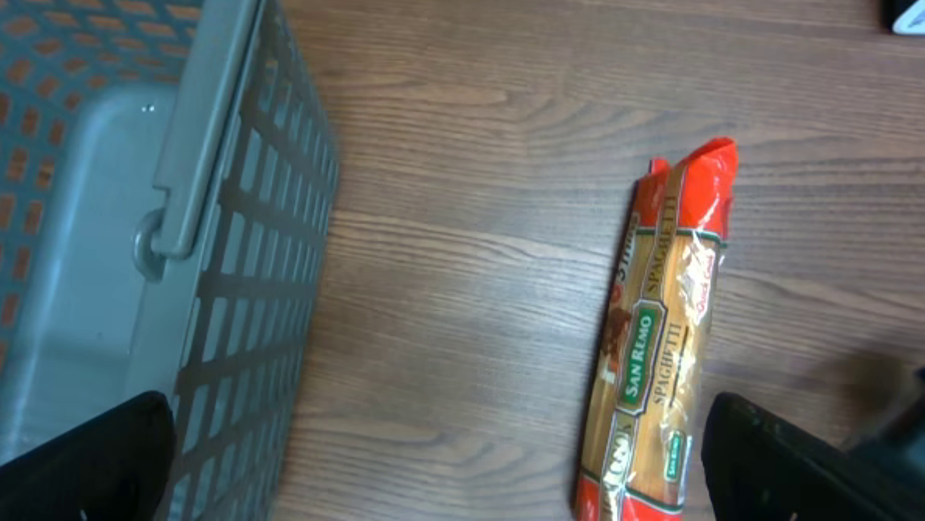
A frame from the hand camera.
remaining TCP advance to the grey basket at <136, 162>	35.8 cm
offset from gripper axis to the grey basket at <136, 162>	Left 26.1 cm / down 5.9 cm
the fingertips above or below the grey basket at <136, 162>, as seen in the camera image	Below
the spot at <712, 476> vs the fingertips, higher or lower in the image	Lower
